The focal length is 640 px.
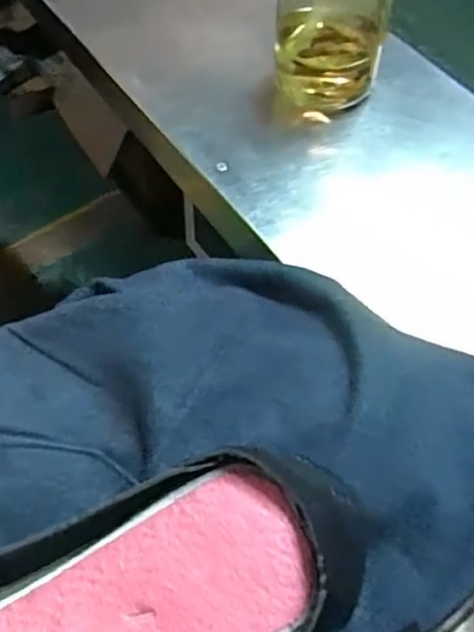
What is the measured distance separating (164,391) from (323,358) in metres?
0.083

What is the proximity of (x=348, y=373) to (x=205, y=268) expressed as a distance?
11.9 centimetres

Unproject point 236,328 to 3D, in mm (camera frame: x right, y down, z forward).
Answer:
(-1, 6, 345)

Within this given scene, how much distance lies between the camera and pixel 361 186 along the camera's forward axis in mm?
507

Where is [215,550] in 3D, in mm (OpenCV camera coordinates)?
(-8, 77, 226)

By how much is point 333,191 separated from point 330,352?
206mm

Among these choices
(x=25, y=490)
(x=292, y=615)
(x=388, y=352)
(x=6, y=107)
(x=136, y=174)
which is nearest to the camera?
(x=292, y=615)

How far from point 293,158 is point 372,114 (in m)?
0.082

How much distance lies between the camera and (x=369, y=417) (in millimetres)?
314

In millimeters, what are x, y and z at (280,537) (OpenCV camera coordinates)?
(13, 71, 220)

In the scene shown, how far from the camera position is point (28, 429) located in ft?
1.042

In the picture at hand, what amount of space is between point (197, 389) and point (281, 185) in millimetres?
237

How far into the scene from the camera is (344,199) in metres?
0.500

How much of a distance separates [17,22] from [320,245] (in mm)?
1347

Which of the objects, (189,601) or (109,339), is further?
(109,339)

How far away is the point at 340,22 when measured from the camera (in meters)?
0.525

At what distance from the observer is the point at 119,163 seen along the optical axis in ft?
4.361

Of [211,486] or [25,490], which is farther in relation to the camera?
[25,490]

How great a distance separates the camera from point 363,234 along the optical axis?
0.488 metres

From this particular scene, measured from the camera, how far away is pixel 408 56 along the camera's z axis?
0.557m

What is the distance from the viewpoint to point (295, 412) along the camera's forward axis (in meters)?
0.320

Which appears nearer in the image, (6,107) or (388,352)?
(388,352)

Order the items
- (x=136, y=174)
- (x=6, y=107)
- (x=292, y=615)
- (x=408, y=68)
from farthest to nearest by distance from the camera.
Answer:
(x=6, y=107) > (x=136, y=174) > (x=408, y=68) > (x=292, y=615)
